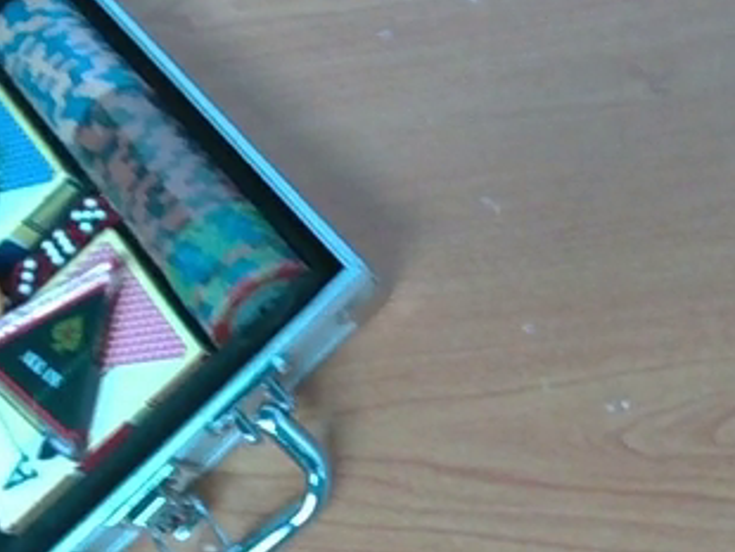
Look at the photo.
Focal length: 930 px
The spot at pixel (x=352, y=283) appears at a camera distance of 29.3 cm.
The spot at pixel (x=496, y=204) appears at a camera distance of 32.1 cm.
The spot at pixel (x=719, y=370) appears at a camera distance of 28.2 cm.
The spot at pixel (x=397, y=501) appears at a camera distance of 29.8 cm.
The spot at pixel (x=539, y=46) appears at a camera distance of 33.6 cm.
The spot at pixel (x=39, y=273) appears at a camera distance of 34.4 cm.
